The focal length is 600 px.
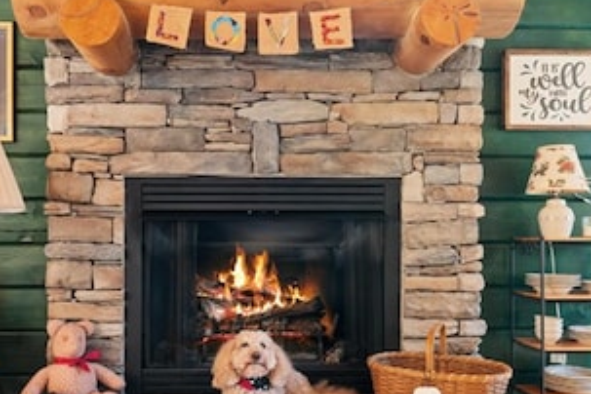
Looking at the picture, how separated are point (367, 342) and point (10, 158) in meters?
1.63

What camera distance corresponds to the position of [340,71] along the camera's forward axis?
232 cm

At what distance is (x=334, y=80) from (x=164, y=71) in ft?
2.05

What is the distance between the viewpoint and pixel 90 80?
220 cm

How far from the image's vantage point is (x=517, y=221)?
2710mm

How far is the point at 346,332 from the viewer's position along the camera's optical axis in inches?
92.4

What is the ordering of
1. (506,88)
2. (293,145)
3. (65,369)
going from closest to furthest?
(65,369), (293,145), (506,88)

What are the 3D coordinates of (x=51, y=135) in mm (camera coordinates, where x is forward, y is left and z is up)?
(2158, 892, 222)

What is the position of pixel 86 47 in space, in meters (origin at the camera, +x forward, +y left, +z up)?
(1.84, 0.64, 0.45)

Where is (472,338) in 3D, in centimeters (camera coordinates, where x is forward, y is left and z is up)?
(225, -64, -52)

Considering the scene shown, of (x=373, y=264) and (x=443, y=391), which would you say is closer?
(x=443, y=391)

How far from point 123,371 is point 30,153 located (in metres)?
1.02

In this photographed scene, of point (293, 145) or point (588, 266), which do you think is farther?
point (588, 266)

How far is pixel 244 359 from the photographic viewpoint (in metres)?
1.74

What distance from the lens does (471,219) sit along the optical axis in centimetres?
230

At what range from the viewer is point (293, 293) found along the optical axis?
241cm

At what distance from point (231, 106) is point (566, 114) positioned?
4.83 feet

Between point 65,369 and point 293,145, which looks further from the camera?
point 293,145

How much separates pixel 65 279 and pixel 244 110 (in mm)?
902

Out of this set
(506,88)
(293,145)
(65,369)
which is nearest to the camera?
(65,369)

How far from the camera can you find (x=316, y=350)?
2.36 m

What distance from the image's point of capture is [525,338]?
8.18 ft

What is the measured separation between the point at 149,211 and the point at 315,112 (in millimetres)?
712
